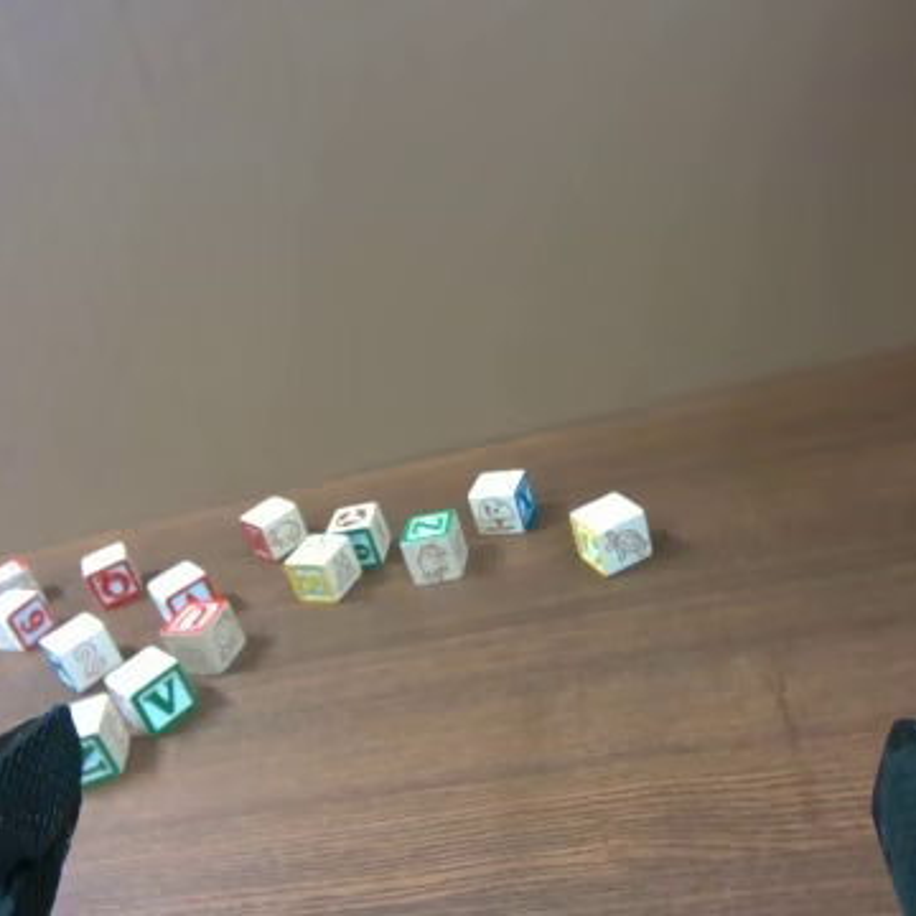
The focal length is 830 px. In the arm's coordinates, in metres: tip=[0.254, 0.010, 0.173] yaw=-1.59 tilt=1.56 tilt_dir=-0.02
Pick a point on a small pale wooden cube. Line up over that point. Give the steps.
Small pale wooden cube: at (82, 650)
Going straight down, the gripper lands: below the picture
Gap right in the picture ≈ -0.280 m
Gap up in the picture ≈ 0.309 m
Picture right, in the arm's axes = (cos(yaw), sin(yaw)) = (cos(-1.59), sin(-1.59)) = (-0.019, -1.000)
Picture up, in the arm's axes = (-sin(yaw), cos(yaw)) = (1.000, -0.019)
Move = gap right * picture right + gap up * picture up = -0.280 * (-0.019, -1.000) + 0.309 * (1.000, -0.019) = (0.314, 0.274) m
Goal = tip + move = (0.254, 0.010) + (0.314, 0.274) = (0.568, 0.284) m
Distance to move = sqrt(0.314^2 + 0.274^2) = 0.417 m
Lined up already (within 0.02 m)? 0.417 >= 0.02, so no
